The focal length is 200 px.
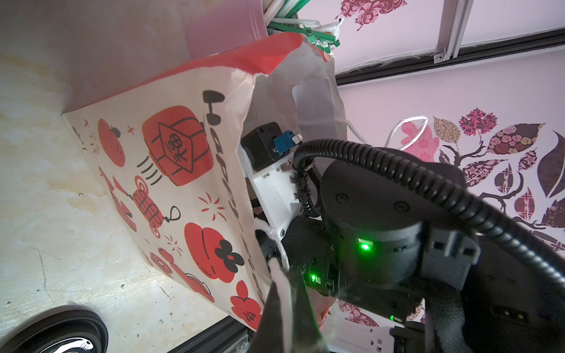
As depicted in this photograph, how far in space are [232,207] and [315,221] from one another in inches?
3.91

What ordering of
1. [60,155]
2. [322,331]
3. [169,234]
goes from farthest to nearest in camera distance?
[322,331] > [60,155] > [169,234]

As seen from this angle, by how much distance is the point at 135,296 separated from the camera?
0.275 meters

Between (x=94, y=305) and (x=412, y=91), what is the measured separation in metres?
0.950

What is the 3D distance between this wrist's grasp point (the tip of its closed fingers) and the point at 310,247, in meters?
0.081

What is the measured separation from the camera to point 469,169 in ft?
2.016

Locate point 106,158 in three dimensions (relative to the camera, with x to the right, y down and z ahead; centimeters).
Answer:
(-16.6, -0.8, 18.3)

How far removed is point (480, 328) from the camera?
0.110 meters

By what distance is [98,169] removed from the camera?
0.711 feet

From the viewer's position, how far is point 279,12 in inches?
11.88

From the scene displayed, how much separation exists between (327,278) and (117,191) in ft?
0.739

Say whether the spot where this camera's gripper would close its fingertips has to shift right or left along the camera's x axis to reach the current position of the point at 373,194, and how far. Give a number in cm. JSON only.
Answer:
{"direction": "right", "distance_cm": 4.6}

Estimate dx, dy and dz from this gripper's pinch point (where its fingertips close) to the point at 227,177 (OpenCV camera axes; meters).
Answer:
(-0.030, -0.046, 0.010)

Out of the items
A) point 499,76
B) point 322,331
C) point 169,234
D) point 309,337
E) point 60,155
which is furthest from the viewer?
point 499,76

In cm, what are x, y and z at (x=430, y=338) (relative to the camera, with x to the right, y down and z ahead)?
(8.5, 9.4, 11.6)

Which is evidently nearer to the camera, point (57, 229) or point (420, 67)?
point (57, 229)

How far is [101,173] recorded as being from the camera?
0.702 ft

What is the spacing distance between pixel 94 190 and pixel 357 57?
2.814 feet

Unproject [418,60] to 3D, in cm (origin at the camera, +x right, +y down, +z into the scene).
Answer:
(47.8, -36.6, 71.4)

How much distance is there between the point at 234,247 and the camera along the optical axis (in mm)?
129

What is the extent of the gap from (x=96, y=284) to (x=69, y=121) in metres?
0.181

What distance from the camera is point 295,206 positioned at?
0.642 ft

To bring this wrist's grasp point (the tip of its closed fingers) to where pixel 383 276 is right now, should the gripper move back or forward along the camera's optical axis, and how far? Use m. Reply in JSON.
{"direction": "forward", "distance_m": 0.018}

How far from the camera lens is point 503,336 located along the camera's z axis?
0.104m

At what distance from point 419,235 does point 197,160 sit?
120 mm

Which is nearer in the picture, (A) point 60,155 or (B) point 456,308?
(B) point 456,308

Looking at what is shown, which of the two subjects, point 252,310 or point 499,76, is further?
point 499,76
